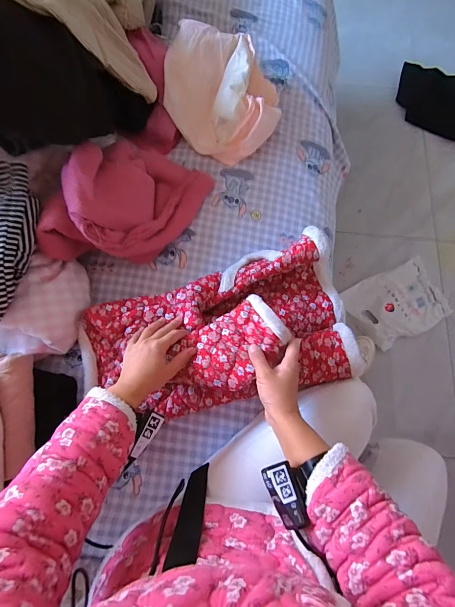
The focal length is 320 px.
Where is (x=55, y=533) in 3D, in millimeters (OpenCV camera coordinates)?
(-174, 233, 321)

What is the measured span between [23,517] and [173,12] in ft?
3.996

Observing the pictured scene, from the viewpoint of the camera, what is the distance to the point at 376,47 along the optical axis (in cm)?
175.2

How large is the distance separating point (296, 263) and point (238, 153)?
34.0 cm

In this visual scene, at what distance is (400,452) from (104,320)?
0.611 metres

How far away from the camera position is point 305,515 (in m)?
0.368

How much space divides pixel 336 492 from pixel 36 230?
23.88 inches

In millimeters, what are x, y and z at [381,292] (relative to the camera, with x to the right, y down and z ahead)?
(605, -43, 1247)

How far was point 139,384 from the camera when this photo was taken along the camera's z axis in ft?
1.554

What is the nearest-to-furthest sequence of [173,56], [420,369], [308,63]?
1. [173,56]
2. [308,63]
3. [420,369]

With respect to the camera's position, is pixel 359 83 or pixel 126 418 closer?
pixel 126 418

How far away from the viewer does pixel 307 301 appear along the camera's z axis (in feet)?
2.071

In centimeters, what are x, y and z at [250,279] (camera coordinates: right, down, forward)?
(4.4, -4.5, 59.5)

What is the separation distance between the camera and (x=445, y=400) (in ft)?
3.756

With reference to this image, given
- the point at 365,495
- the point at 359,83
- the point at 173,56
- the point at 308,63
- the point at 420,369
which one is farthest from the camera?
the point at 359,83

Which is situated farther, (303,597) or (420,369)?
(420,369)

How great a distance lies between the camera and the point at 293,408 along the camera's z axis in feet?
1.417

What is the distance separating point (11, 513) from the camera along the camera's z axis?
315 millimetres

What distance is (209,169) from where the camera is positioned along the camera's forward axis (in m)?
0.764

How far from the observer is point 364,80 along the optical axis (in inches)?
65.47

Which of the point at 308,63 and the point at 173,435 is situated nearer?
the point at 173,435

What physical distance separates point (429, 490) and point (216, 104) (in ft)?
2.945

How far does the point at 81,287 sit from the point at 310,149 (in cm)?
62.8
